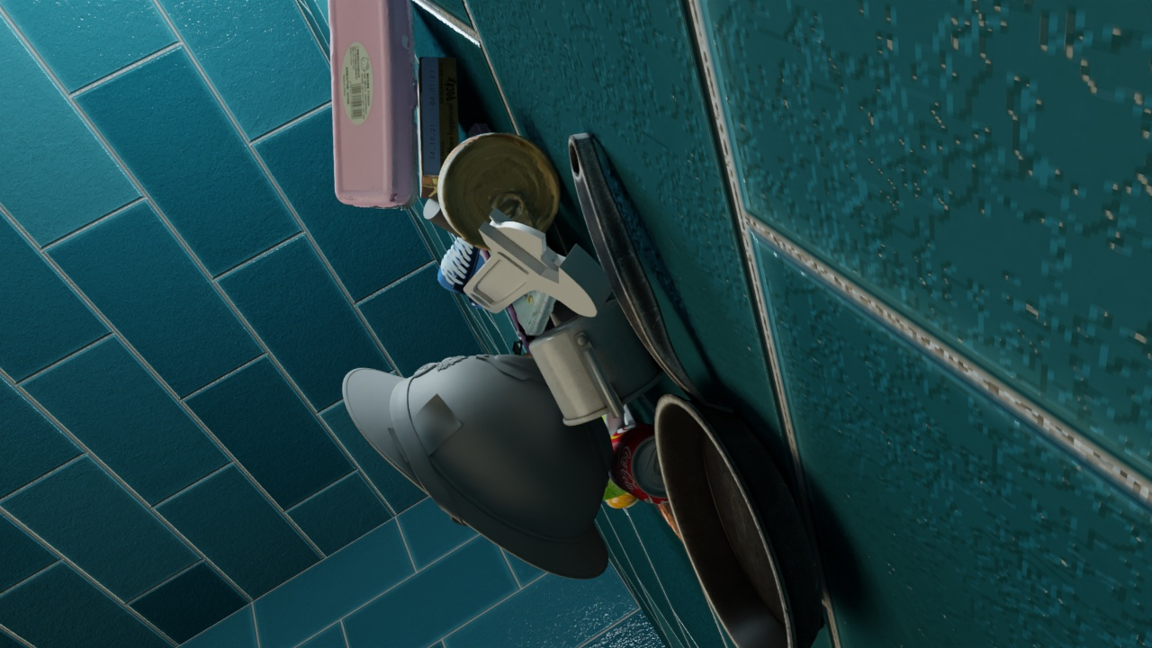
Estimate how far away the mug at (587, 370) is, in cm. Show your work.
Opposite edges: (549, 390), (643, 344)
True span ≈ 7.7 cm
Span in pixels = √((643 - 549)² + (390 - 344)²) = 105 px
Focal length ≈ 830 px
Distance = focal length × true span / span in pixels = 830 × 7.7 / 105 = 60.9 cm
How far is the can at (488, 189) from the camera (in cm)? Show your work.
Opposite edges: (437, 190), (560, 190)
True span ≈ 9.1 cm
Span in pixels = 560 - 437 = 123 px
Distance = focal length × true span / span in pixels = 830 × 9.1 / 123 = 61.4 cm
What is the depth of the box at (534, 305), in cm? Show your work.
Opposite edges: (467, 132), (540, 334)
True span ≈ 19.1 cm
Span in pixels = √((540 - 467)² + (334 - 132)²) = 215 px
Distance = focal length × true span / span in pixels = 830 × 19.1 / 215 = 73.7 cm
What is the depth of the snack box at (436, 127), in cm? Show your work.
Opposite edges: (431, 56), (434, 196)
True span ≈ 13.6 cm
Span in pixels = √((434 - 431)² + (196 - 56)²) = 140 px
Distance = focal length × true span / span in pixels = 830 × 13.6 / 140 = 80.6 cm
